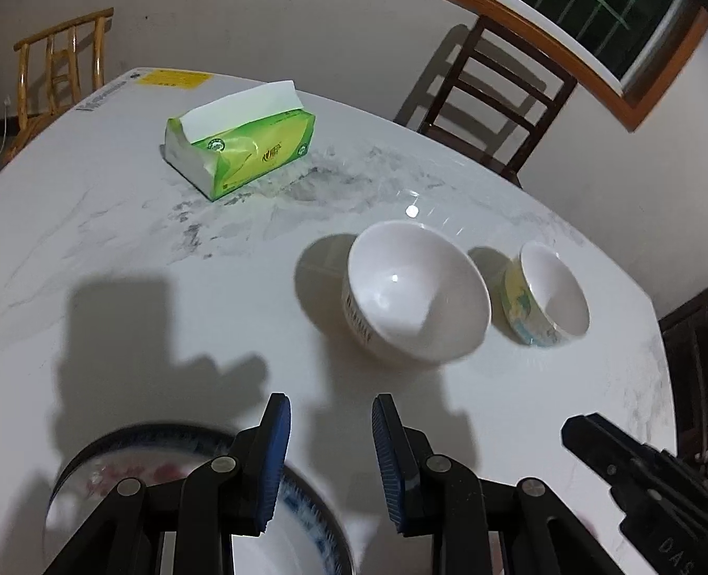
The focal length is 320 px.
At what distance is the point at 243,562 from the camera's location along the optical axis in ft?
0.424

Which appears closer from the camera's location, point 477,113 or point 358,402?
point 358,402

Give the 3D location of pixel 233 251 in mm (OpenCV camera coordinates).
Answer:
(-101, -32, 258)

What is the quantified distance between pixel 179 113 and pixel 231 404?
0.384 m

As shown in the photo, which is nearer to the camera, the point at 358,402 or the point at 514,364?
the point at 358,402

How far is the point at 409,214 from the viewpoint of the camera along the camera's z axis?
0.355m

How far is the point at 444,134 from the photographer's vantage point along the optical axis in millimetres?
867

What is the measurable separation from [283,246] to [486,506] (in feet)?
0.825

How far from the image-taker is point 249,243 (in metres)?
0.267

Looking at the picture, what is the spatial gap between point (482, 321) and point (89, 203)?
37.6 centimetres

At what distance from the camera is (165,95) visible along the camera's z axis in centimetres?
36.5

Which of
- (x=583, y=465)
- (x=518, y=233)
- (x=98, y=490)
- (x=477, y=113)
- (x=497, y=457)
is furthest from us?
(x=477, y=113)

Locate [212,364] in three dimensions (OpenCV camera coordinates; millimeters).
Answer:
(-98, 52, 204)

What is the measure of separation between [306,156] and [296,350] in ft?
0.784

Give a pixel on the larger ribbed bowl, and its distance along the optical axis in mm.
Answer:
[416, 292], 280 mm

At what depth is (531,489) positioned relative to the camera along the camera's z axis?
6.0 cm

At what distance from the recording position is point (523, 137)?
36.89 inches

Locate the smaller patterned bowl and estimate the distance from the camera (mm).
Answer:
[546,295], 339 mm

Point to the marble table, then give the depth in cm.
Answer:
[72,279], 19.4 cm

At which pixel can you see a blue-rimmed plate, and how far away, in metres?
(292, 557), 0.136 metres

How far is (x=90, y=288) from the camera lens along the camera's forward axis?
0.198 meters

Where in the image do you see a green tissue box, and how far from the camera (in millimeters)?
(240,148), 259 millimeters
